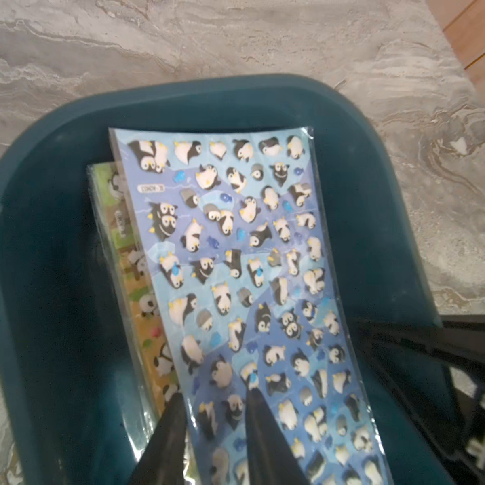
Input: distance camera the blue penguin sheet at (234,251)
(in cm) A rough figure will do. Reply in plain English.
Output: Maybe 12 cm.
Input: Looking at this wrist-camera photo, should the end effector go up or down to be pointed right at the green sheet at (125,235)? Reply in plain English.
Output: Camera frame says up.
Input: To aim at the blue penguin sheet at (234,251), where should the TCP go, across and up or down in cm? A rough figure will do. Reply in plain English.
Output: 1 cm right and 3 cm up, roughly.
Input: does the tool need to go right to center on the green sheet at (125,235)
Reply YES or NO.
Output: NO
Input: Tell me whether the jaws would still fall short of the green sheet at (125,235) once pushed 2 cm along their axis. Reply YES or NO.
Output: YES
